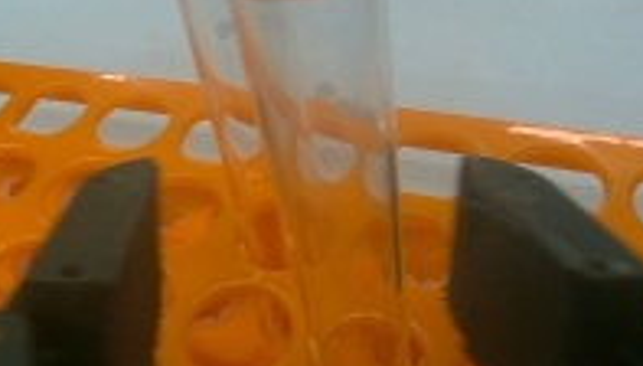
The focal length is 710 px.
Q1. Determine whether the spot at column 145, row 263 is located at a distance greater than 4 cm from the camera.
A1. yep

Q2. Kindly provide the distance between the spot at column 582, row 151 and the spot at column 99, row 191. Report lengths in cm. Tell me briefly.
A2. Roughly 9.3 cm in a straight line.

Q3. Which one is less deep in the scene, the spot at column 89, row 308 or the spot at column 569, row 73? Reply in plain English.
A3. The spot at column 89, row 308, by the look of it.

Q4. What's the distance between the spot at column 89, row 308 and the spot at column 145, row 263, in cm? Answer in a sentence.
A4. I get 1.6 cm.

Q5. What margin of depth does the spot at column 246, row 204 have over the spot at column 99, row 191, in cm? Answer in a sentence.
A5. The spot at column 246, row 204 sits 4.4 cm further back.

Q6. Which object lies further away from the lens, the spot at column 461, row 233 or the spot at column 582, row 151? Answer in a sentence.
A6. That would be the spot at column 582, row 151.

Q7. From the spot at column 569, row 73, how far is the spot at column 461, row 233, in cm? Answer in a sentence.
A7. That's roughly 15.1 cm.

